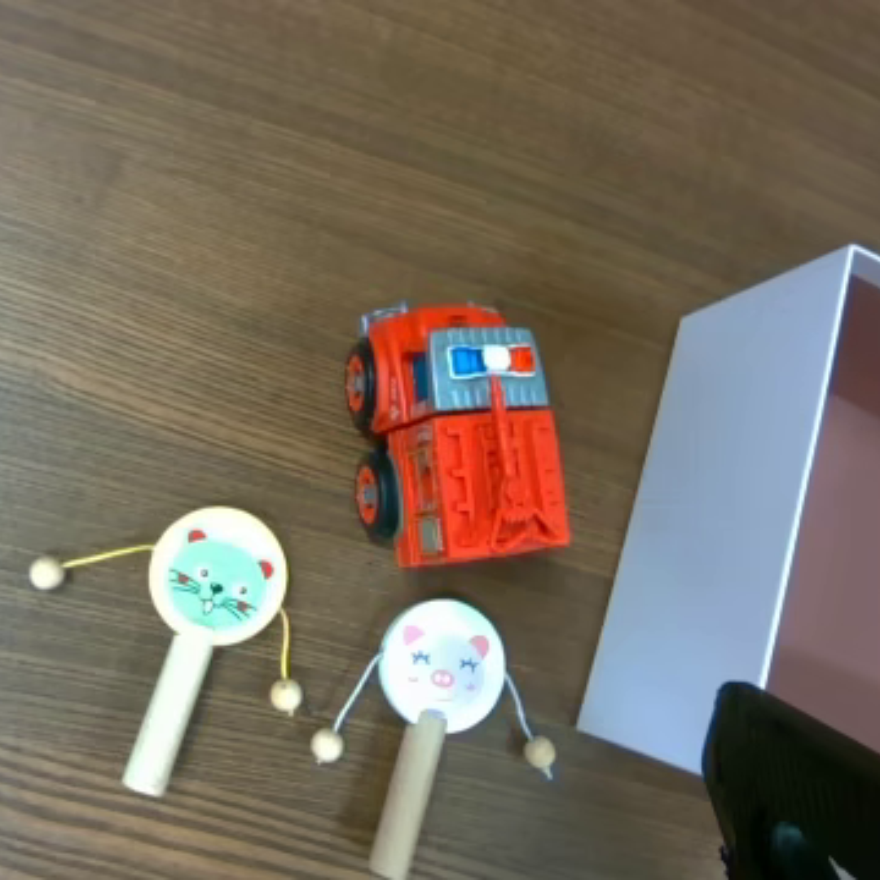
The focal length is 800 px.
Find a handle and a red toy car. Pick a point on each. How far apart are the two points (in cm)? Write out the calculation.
Handle: at (147, 771), depth ~ 26.5 cm
Red toy car: at (458, 492), depth ~ 25.5 cm
Offset in the image plane ~ 13.9 cm
Depth offset = 26.5 - 25.5 = 1.0 cm
Distance = sqrt(offset in the image plane**2 + depth offset**2) = sqrt(13.9**2 + 1.0**2) = 13.9 cm
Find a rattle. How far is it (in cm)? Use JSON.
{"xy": [441, 651], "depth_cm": 30.4}
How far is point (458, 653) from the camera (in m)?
0.305
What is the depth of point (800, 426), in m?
0.264
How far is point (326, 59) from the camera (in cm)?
34.4
